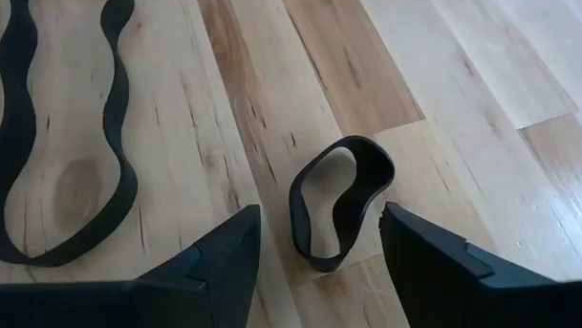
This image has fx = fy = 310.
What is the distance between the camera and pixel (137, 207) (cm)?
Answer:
around 11.9 cm
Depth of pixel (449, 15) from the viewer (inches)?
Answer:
around 7.0 in
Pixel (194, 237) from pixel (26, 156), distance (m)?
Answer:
around 0.074 m
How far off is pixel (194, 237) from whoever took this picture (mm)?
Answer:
around 117 mm
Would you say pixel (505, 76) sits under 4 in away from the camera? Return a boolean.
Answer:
false
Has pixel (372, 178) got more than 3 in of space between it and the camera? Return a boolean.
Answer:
true
